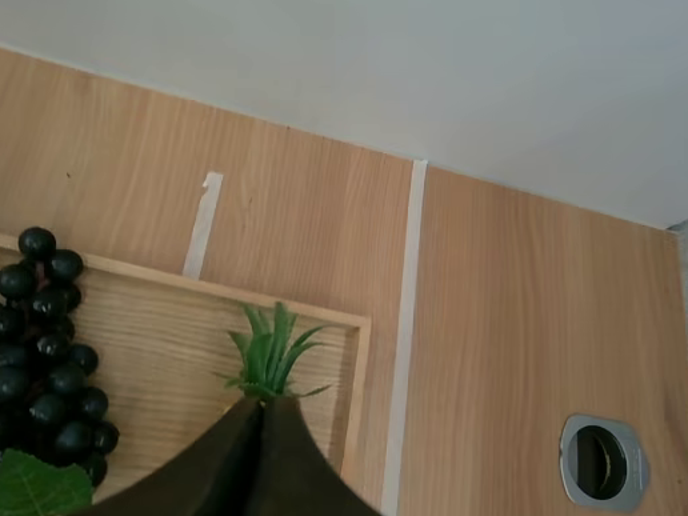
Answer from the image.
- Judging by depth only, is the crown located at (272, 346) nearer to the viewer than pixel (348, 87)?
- Yes.
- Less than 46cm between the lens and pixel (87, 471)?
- Yes.
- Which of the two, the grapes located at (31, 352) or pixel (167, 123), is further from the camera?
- It would be pixel (167, 123).
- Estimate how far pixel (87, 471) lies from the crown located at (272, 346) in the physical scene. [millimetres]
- Somewhere around 121mm.
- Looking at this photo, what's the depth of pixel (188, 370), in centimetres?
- It's about 33.7cm away.
